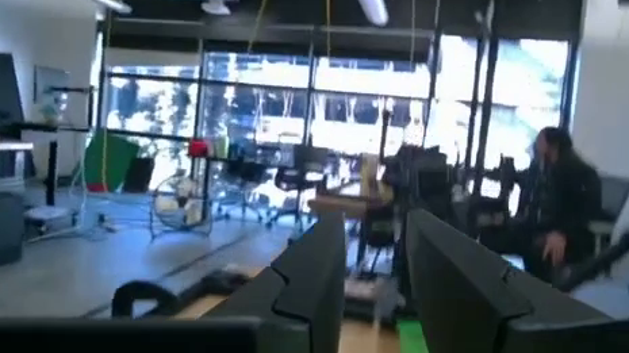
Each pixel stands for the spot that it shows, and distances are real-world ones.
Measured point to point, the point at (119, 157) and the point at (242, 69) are one hundred ninety-two centimetres apart.
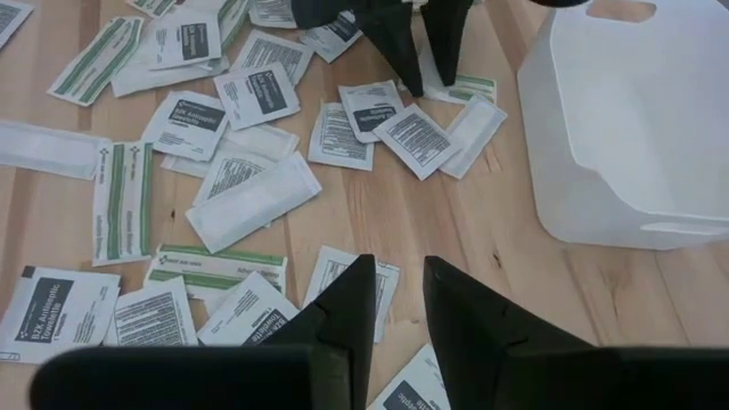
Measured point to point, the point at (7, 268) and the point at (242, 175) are fourteen centimetres apart.
